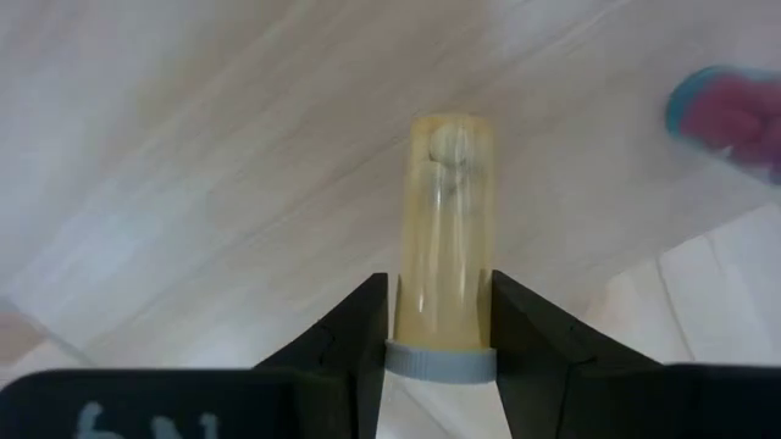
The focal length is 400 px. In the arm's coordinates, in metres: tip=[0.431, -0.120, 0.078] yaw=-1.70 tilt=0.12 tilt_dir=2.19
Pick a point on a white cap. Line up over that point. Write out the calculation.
White cap: at (442, 361)
Spot straight below the gripper: (435, 287)
Gap right in the picture ≈ 0.002 m
Gap up in the picture ≈ 0.002 m
Picture right, in the arm's axes = (cos(yaw), sin(yaw)) = (cos(-1.70), sin(-1.70)) = (-0.129, -0.992)
Picture up, in the arm's axes = (-sin(yaw), cos(yaw)) = (0.992, -0.129)
Move = gap right × picture right + gap up × picture up = 0.002 × (-0.129, -0.992) + 0.002 × (0.992, -0.129) = (0.002, -0.002) m
Target = tip + move = (0.431, -0.120) + (0.002, -0.002) = (0.433, -0.122) m
Distance to move = √(0.002² + (-0.002)²) = 0.003 m
Lined up before the move (within 0.02 m)? 0.003 < 0.02, so yes
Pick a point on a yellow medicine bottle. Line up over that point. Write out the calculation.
Yellow medicine bottle: at (448, 244)
Spot straight below the gripper: (435, 287)
Gap right in the picture ≈ 0.003 m
Gap up in the picture ≈ 0.019 m
Picture right, in the arm's axes = (cos(yaw), sin(yaw)) = (cos(-1.70), sin(-1.70)) = (-0.129, -0.992)
Picture up, in the arm's axes = (-sin(yaw), cos(yaw)) = (0.992, -0.129)
Move = gap right × picture right + gap up × picture up = 0.003 × (-0.129, -0.992) + 0.019 × (0.992, -0.129) = (0.018, -0.005) m
Target = tip + move = (0.431, -0.120) + (0.018, -0.005) = (0.449, -0.125) m
Distance to move = √(0.018² + (-0.005)²) = 0.019 m
Lined up before the move (within 0.02 m)? 0.019 < 0.02, so yes
